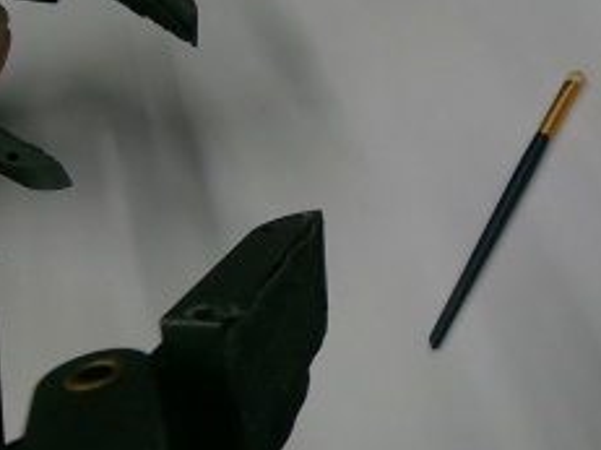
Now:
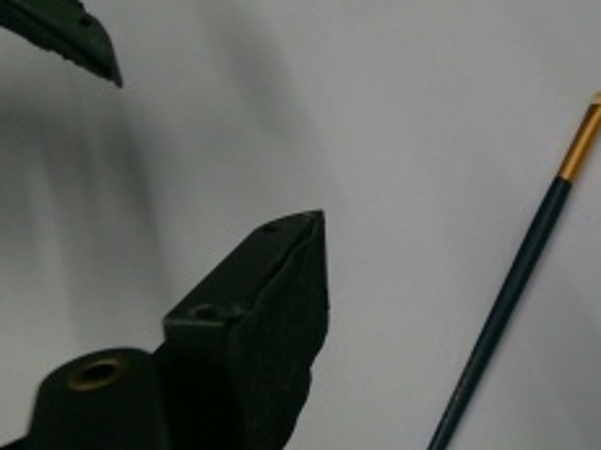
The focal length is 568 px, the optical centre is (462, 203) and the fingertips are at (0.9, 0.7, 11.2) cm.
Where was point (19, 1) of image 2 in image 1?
out of view
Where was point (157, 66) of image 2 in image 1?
[209, 53]
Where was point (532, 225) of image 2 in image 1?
[512, 177]
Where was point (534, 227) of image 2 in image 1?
[516, 175]
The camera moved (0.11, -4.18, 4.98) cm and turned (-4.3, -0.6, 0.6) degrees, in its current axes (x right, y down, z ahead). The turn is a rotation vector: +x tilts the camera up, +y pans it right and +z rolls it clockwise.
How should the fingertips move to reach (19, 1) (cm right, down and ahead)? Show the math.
Match in image 1: out of view, so can't triangulate
Estimated depth ≈ 15.7 cm
Right of the camera ≈ -12.4 cm
Down from the camera ≈ -5.7 cm
From the fingertips = (right, down, depth) − fingertips = (-12.4, -5.7, 15.7) − (0.9, 0.7, 11.2) = (-13.3, -6.4, 4.5) cm
Between the fingers? no
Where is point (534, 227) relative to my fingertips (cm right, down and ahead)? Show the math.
Match in image 1: (516, 175)
Lens distortion: small
Corrected for the turn = (516, 175) rotated by (4.3, 0.6, -0.6) degrees = (522, 131)
Shift in y = 131 − 227 = -96 px
Pixels from centre = 131 − 203 = -72 px
Depth = (focal length × move down − pixels from centre × move ahead) ÷ shift = (568 × (-4.18) − (-72) × 4.98) ÷ (-96) = (-2374.24 − (-358.56)) ÷ (-96) = -2015.68 ÷ (-96) = 21.0 cm
Right of the camera = (x − centre x) × depth ÷ focal length = (534 − 462) × 21.0 ÷ 568 = 2.7 cm
Down from the camera = (y − centre y) × depth ÷ focal length = (227 − 203) × 21.0 ÷ 568 = 0.9 cm
From the fingertips = (right, down, depth) − fingertips = (2.7, 0.9, 21.0) − (0.9, 0.7, 11.2) = (1.8, 0.2, 9.8) cm
Between the fingers? no
